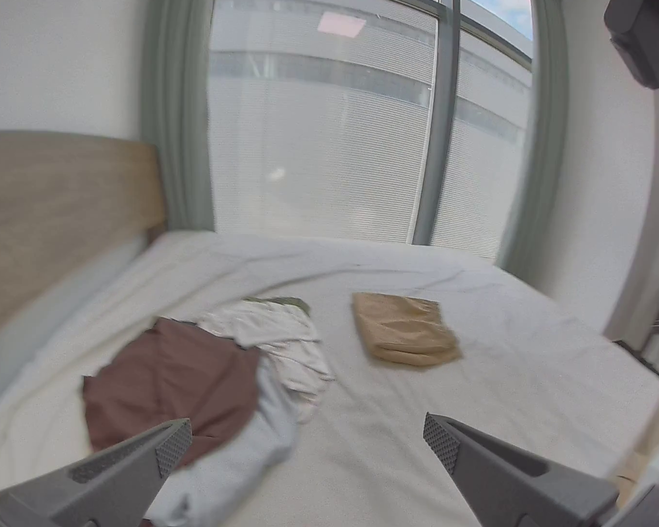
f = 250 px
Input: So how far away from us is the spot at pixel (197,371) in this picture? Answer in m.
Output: About 0.338 m.
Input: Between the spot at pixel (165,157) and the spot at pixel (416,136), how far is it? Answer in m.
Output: About 1.492 m.
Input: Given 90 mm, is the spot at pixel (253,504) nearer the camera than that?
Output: No.
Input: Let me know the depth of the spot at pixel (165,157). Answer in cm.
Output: About 108.0 cm.
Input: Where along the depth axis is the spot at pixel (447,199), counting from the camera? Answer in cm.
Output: About 161.4 cm.
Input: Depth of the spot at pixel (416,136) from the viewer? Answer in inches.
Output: About 60.7 in.
